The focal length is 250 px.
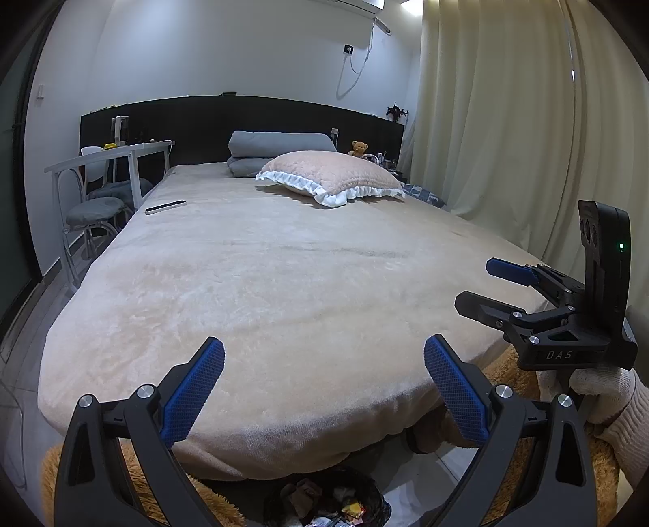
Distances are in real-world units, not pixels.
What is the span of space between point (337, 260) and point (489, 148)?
1.422 meters

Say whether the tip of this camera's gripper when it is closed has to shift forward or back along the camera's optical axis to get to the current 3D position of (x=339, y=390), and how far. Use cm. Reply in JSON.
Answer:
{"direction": "forward", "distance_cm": 12.8}

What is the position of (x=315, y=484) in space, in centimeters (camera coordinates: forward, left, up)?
(44.0, 2.4, -51.2)

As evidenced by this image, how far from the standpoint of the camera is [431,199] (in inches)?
68.11

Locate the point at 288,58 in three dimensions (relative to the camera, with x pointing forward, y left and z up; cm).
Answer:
(153.4, 31.9, 179.8)

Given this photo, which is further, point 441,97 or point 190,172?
point 441,97

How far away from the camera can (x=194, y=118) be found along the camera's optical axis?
4.853 ft

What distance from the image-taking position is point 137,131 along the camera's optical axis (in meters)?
1.306

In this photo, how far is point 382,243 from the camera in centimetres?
62.0

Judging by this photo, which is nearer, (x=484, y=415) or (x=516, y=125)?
(x=484, y=415)

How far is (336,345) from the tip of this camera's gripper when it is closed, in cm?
19.4

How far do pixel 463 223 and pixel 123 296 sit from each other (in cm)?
128.5

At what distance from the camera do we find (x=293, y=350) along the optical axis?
292mm

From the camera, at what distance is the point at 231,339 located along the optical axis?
287 mm

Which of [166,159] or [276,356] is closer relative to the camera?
[276,356]

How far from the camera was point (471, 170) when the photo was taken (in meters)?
1.375

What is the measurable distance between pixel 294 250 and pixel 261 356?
279mm

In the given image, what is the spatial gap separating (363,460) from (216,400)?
564 mm

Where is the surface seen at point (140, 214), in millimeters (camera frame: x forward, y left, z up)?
(657, 623, 189)

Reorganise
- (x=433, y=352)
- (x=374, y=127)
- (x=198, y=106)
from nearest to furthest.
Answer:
(x=433, y=352) → (x=198, y=106) → (x=374, y=127)

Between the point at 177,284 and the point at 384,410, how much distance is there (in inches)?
14.23

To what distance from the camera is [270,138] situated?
4.300 feet

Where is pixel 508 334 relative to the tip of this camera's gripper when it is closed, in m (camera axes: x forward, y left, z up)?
(-0.005, -0.117, -0.006)

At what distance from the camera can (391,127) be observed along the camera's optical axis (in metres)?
2.207

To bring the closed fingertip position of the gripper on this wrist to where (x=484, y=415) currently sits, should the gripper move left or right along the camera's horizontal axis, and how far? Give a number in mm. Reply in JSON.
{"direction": "right", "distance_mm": 55}

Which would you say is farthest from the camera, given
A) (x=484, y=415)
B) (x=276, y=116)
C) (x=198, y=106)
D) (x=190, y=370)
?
(x=276, y=116)
